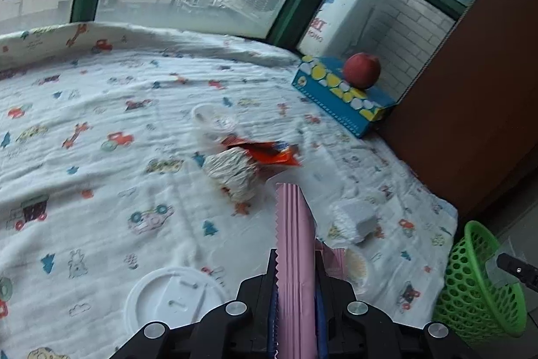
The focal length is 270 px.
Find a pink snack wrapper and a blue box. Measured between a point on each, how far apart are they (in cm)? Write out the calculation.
Pink snack wrapper: at (296, 357), depth ~ 7.9 cm
Blue box: at (318, 78), depth ~ 56.9 cm
Gap across the image ~ 32.2 cm
Depth gap = 56.9 - 7.9 = 49.0 cm
Straight-line distance = sqrt(gap across the image**2 + depth gap**2) = sqrt(32.2**2 + 49.0**2) = 58.6 cm
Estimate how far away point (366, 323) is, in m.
0.07
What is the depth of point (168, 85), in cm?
40.1
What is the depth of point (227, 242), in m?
0.27
